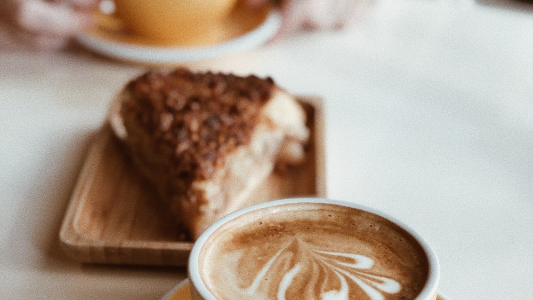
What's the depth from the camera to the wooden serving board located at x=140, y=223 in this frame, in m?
Roughly 0.474 metres from the viewpoint.

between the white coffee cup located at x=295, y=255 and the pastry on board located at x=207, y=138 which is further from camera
The pastry on board is farther.

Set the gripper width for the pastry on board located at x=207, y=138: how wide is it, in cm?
Looks like 10.4 centimetres.

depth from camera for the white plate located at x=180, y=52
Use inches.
I'd estimate 23.5 inches.

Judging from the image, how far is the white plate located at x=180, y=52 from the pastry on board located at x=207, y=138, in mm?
That's roughly 123 millimetres.

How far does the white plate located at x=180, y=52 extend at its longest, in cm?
Estimated 12.8 centimetres.

